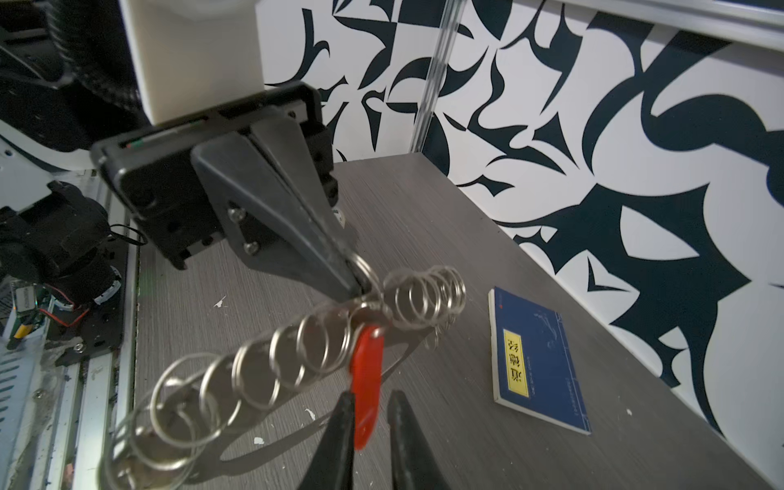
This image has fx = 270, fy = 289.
[request] In the wrist camera image, does the tag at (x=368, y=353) need to be moved right or left to be at the blue book?
(A) right (B) left
[reply] A
[request] Please indicate whether the robot's gripper is to the left or right of the yellow label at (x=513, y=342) in the image.
(A) left (B) right
[reply] A
[request] Thinking about the yellow label, would the tag need to go farther away from the camera or closer to the camera to end up in the same spot?
(A) closer (B) farther
[reply] B
[request] If the tag is the reference, is the blue book farther from the camera or closer?
(A) closer (B) farther
[reply] B
